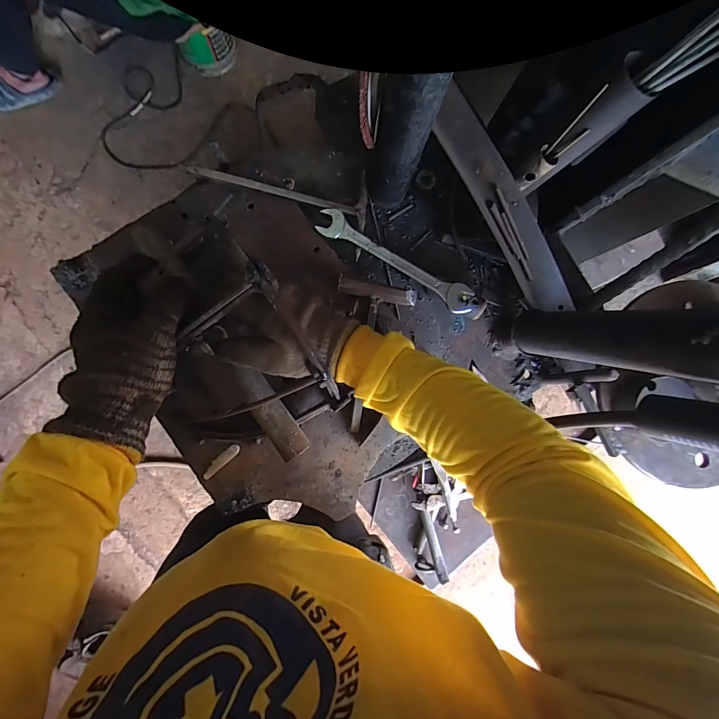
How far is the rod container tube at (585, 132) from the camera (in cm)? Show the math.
Endpoints: (639, 59), (518, 187)
True size ≈ 18.6 cm
Apparent size = √((639 − 518)² + (187 − 59)²) = 176 px
Focal length ≈ 360 px
Distance = focal length × true size / apparent size = 360 × 18.6 / 176 = 38.0 cm
